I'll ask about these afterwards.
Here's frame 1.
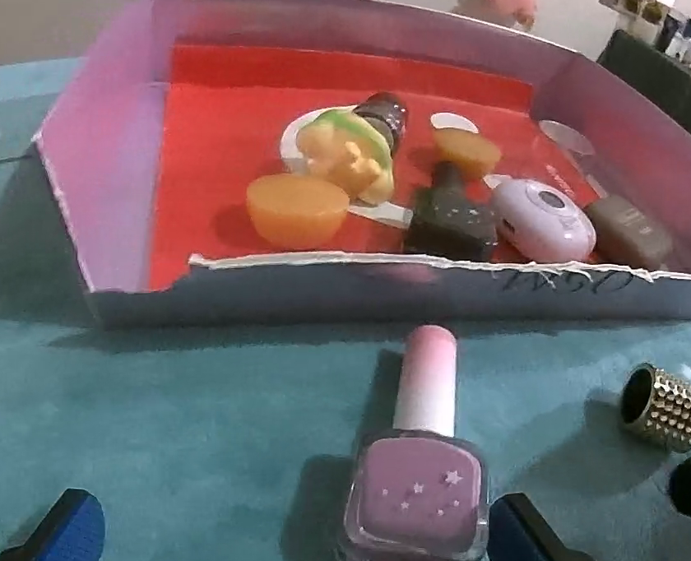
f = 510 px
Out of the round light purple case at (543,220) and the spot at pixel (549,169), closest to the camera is the round light purple case at (543,220).
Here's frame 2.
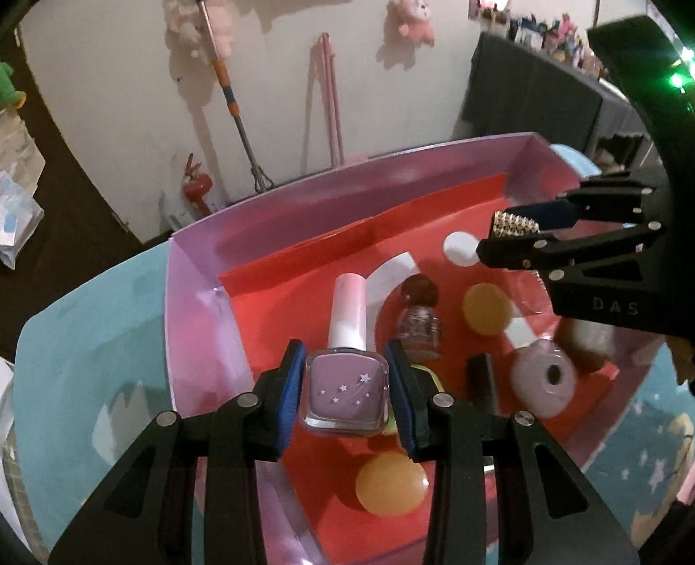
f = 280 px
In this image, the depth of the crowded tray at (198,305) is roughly 15.7 centimetres.
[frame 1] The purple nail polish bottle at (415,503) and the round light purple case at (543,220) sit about 14.7 centimetres from each other.
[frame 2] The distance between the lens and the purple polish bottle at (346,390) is 10.1 centimetres.
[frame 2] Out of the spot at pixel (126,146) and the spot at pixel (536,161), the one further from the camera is the spot at pixel (126,146).
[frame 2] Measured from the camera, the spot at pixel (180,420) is 6.4 centimetres away.
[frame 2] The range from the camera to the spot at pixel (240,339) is 18.0 centimetres.
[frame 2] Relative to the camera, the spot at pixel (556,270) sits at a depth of 8.9 centimetres.
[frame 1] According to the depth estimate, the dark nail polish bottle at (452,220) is 19.1 centimetres from the camera.
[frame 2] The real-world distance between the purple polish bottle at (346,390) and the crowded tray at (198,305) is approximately 11.2 centimetres.
